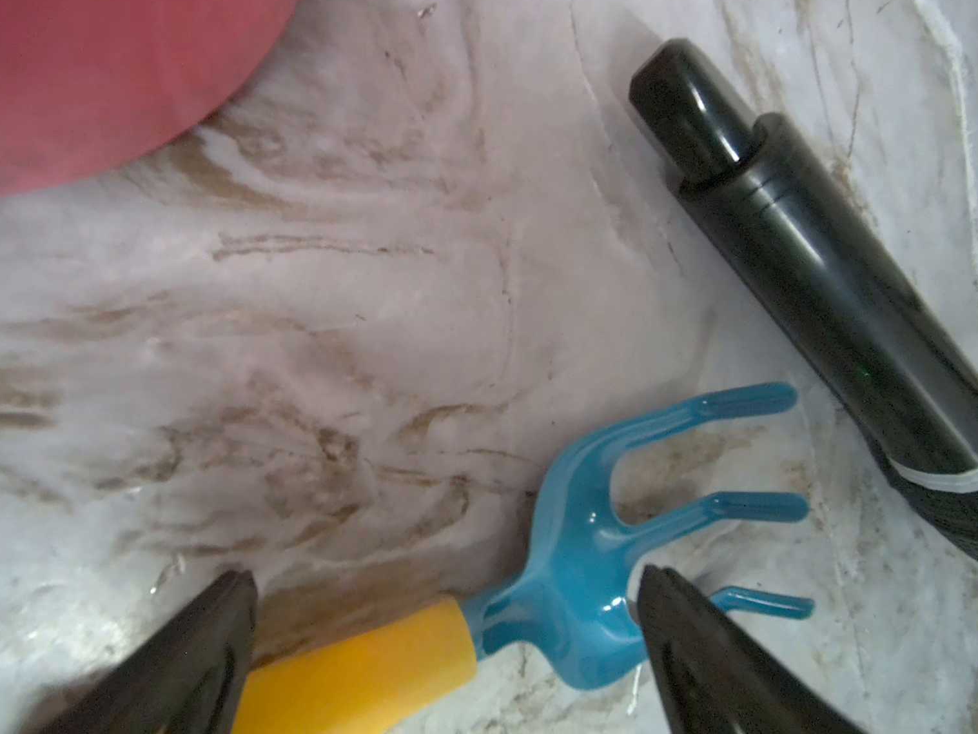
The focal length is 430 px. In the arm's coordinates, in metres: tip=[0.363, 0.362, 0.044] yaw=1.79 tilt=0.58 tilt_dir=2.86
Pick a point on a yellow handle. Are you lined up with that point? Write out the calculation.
Yellow handle: pixel (359, 684)
Spot straight below the gripper: (427, 545)
Offset right in the picture ≈ -0.019 m
Offset up in the picture ≈ -0.021 m
Picture right, in the arm's axes = (cos(yaw), sin(yaw)) = (cos(1.79), sin(1.79)) = (-0.217, 0.976)
Picture up, in the arm's axes = (-sin(yaw), cos(yaw)) = (-0.976, -0.217)
Move = offset right · picture right + offset up · picture up = -0.019 · (-0.217, 0.976) + (-0.021) · (-0.976, -0.217) = (0.025, -0.014) m
New position = tip + move = (0.363, 0.362) + (0.025, -0.014) = (0.388, 0.348) m
Distance to move = √(0.025² + (-0.014)²) = 0.029 m
Lined up (within 0.02 m)? 0.029 ≥ 0.02, so no
